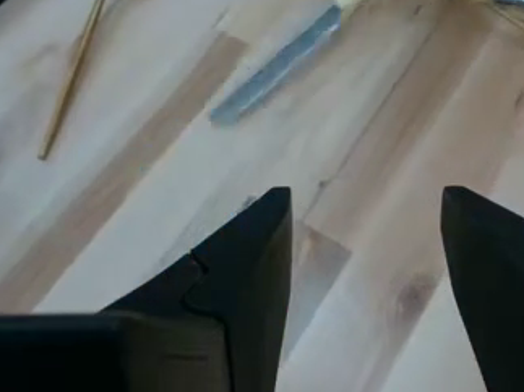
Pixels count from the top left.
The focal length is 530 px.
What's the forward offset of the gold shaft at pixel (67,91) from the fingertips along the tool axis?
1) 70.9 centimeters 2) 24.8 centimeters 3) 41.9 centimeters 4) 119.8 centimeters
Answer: 2
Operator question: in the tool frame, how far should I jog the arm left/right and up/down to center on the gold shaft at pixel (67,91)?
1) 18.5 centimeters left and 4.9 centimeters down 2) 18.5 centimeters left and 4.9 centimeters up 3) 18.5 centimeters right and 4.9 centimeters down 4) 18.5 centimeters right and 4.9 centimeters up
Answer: 1
